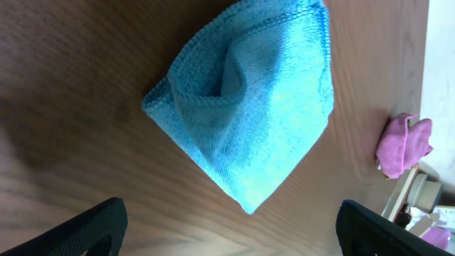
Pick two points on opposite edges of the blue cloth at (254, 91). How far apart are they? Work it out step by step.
Real size ≈ 12.3 cm
Opposite edges: (191, 158), (328, 14)
Size in the image = √((328 − 191)² + (158 − 14)²) = 199 px
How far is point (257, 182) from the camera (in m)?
0.188
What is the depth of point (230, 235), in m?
0.237
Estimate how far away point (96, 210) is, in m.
0.079
